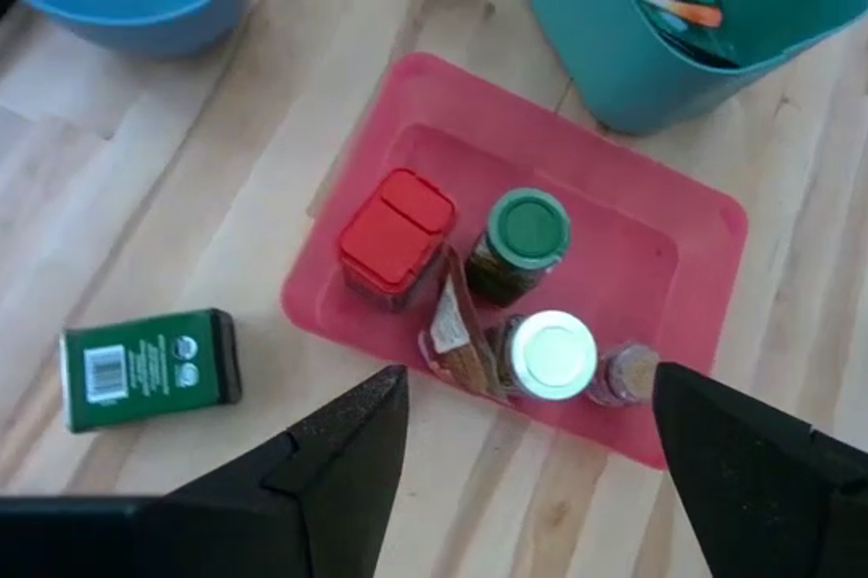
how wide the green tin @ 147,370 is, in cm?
around 5.5cm
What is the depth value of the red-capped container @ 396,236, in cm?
around 28.0cm
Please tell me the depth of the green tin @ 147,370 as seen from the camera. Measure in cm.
around 29.1cm
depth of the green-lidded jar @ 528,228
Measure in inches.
around 10.6in
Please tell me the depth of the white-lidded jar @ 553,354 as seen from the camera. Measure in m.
around 0.259m
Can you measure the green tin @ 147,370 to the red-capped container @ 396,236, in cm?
around 16.1cm
